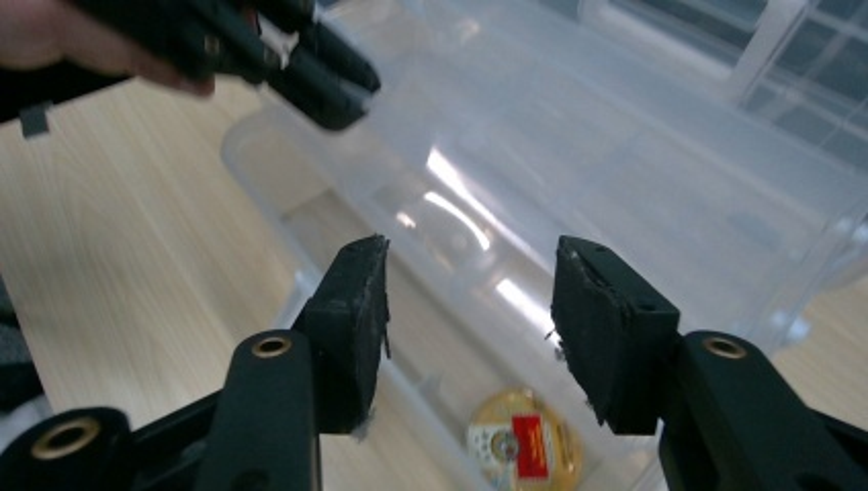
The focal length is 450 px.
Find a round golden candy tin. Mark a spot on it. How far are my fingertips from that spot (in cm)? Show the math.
Where the fingertips would meet: at (468, 271), depth ≈ 11.2 cm
Round golden candy tin: at (523, 442), depth ≈ 26.9 cm
Forward = object depth − fingertip depth = 26.9 − 11.2 = 15.7 cm
Right of the fingertips ≈ 4.6 cm
Down from the fingertips ≈ 11.4 cm
Distance = √(forward² + right² + down²) = √(15.7² + 4.6² + 11.4²) = 19.9 cm
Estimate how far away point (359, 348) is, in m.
0.074
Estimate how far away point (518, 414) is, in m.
0.279
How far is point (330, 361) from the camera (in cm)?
7.3
